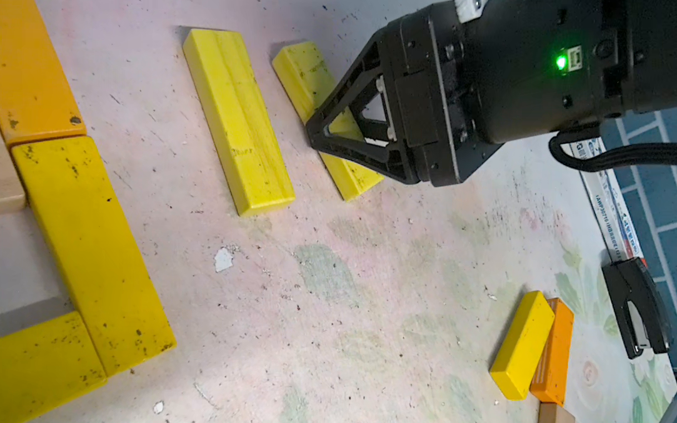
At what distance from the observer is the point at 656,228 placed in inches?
23.20

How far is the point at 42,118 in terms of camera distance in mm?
171

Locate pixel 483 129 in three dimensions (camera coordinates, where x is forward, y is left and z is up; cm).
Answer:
(19.8, -6.4, 3.2)

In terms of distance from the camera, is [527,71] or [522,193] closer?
[527,71]

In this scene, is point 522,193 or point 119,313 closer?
point 119,313

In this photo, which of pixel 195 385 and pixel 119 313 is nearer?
pixel 119 313

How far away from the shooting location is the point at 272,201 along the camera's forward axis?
8.74 inches

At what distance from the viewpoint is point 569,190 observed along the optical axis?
0.48 metres

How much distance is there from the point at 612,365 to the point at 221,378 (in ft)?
1.42

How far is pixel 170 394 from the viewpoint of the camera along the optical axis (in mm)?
177

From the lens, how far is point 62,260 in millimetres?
159

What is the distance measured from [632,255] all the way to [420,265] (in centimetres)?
35.2

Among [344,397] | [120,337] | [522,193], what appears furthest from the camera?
[522,193]

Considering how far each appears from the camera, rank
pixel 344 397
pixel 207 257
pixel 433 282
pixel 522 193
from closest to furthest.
pixel 207 257 → pixel 344 397 → pixel 433 282 → pixel 522 193

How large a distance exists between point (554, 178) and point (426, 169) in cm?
32.2

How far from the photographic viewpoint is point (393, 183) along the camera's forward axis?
305mm

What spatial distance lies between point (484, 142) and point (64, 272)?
7.35 inches

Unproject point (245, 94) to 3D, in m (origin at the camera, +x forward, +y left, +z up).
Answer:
(0.233, 0.049, 0.055)

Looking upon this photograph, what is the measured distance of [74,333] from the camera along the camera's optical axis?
15.2 centimetres

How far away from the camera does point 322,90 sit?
268mm

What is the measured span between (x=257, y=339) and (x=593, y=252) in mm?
420

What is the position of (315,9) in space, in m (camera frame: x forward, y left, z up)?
(0.307, 0.016, 0.122)
